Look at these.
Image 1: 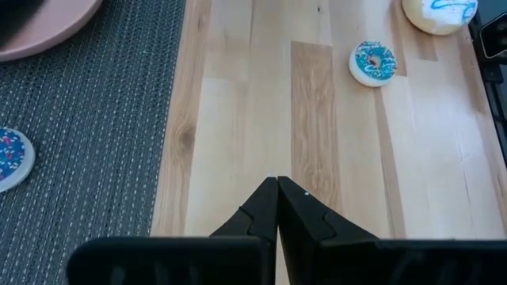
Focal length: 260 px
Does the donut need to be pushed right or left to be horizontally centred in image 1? Left.
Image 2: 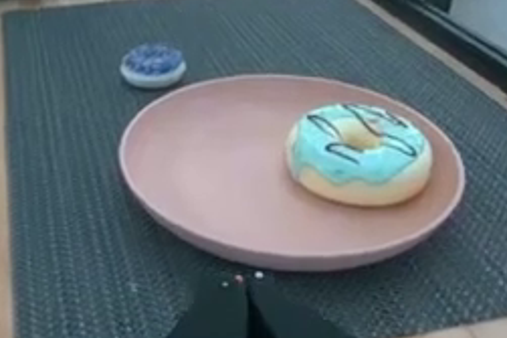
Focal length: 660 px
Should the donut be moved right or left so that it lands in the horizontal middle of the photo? Left.
